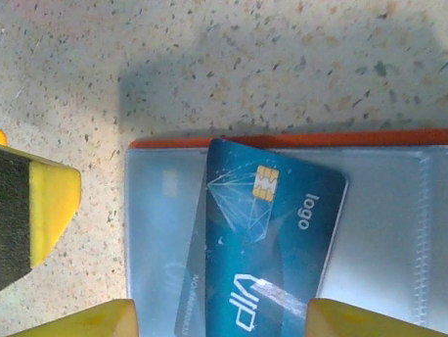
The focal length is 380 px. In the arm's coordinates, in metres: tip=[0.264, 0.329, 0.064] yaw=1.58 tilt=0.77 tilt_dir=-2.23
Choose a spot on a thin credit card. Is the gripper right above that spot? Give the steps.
Thin credit card: pixel (271, 204)
Going straight down, the gripper lands at: (297, 279)
Error right in the image ≈ -0.009 m
Error up in the image ≈ 0.024 m
Image right, in the arm's axes = (cos(yaw), sin(yaw)) = (cos(1.58), sin(1.58)) = (-0.009, 1.000)
Image up, in the arm's axes = (-sin(yaw), cos(yaw)) = (-1.000, -0.009)
Move = error right × image right + error up × image up = -0.009 × (-0.009, 1.000) + 0.024 × (-1.000, -0.009) = (-0.024, -0.009) m
Goal = tip + move = (0.264, 0.329) + (-0.024, -0.009) = (0.240, 0.320) m
Distance to move = √((-0.024)² + (-0.009)²) = 0.026 m
Lined up (within 0.02 m)? 0.026 ≥ 0.02, so no
